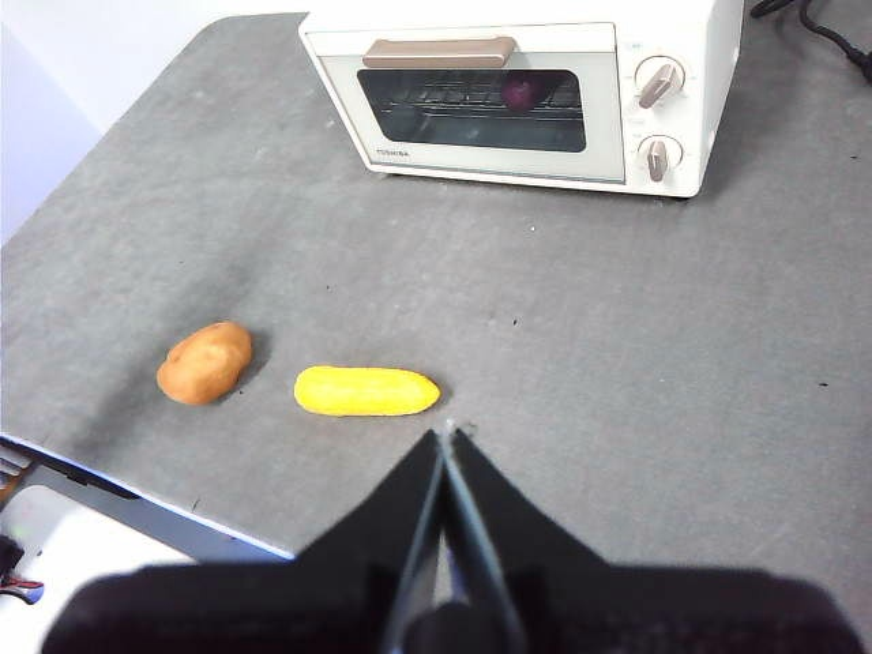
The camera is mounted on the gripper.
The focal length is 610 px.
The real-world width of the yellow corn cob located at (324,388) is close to 4 cm.
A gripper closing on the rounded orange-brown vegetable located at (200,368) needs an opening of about 6 cm.
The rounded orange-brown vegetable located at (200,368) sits 58 cm from the camera.
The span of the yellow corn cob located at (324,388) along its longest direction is 13 cm.
